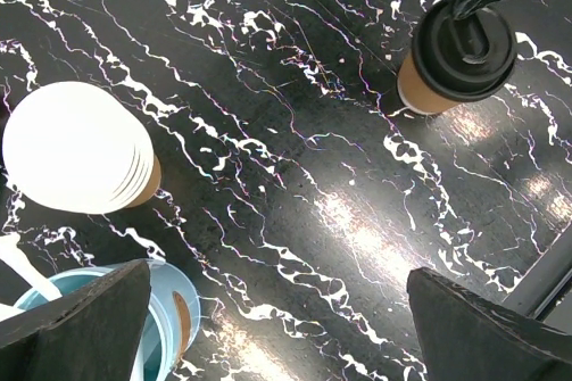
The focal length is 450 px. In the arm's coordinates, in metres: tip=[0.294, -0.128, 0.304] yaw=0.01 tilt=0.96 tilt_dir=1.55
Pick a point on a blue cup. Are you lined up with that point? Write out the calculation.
Blue cup: pixel (173, 299)
Where the gripper would land if lowered straight down: (270, 264)
Gap right in the image ≈ -0.074 m
Gap up in the image ≈ -0.027 m
Image right, in the arm's axes = (cos(yaw), sin(yaw)) = (cos(0.01), sin(0.01)) = (1.000, 0.010)
Image up, in the arm's axes = (-sin(yaw), cos(yaw)) = (-0.010, 1.000)
Move = gap right × image right + gap up × image up = -0.074 × (1.000, 0.010) + (-0.027) × (-0.010, 1.000) = (-0.074, -0.028) m
Target = tip + move = (0.294, -0.128) + (-0.074, -0.028) = (0.220, -0.156) m
Distance to move = √((-0.074)² + (-0.028)²) = 0.079 m
Lined up (within 0.02 m)? 0.079 ≥ 0.02, so no
